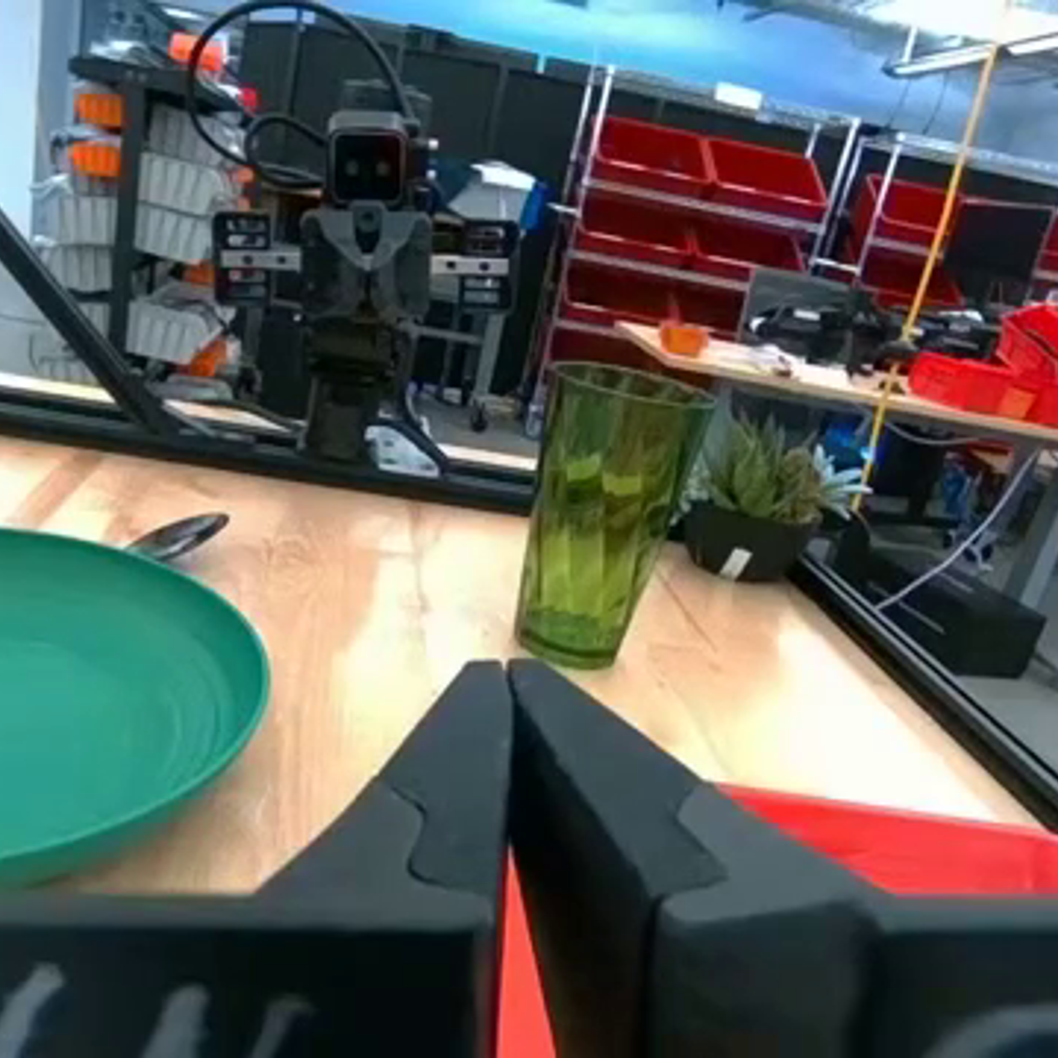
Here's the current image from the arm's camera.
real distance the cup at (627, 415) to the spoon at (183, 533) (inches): 11
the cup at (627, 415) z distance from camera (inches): 19
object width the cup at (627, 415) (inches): 3
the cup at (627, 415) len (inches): 7
